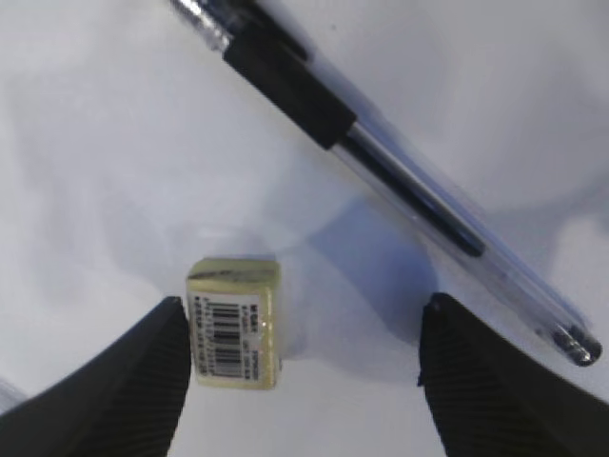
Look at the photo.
Right or left: which way to slide the gripper toward the pen?
Answer:
left
What is the projected distance from the fingertips to the pen along the approach direction, in cm? Leave out the unit.
Answer:
0.6
